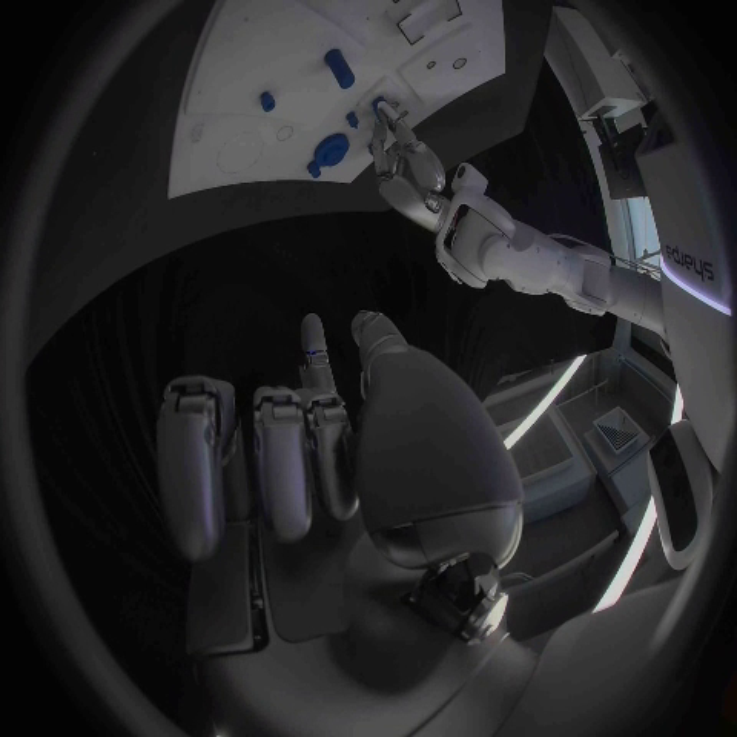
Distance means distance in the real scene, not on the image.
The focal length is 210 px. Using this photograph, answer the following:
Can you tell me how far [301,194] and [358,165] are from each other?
13.0cm

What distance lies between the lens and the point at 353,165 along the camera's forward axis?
0.349 metres

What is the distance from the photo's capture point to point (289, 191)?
1.067 ft

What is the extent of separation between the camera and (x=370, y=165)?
1.242 feet

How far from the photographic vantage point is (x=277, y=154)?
21.7cm

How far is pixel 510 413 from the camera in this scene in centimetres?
213.9

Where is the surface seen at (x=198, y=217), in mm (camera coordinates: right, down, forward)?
(-252, -185, 223)

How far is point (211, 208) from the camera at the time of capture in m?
0.227

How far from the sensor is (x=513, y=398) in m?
2.199

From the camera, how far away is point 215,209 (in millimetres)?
238

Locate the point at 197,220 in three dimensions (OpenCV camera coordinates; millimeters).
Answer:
(-257, -183, 226)

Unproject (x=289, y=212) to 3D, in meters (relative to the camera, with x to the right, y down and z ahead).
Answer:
(-0.168, -0.282, 0.402)

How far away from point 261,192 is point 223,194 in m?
0.076

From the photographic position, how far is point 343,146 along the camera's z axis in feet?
0.842
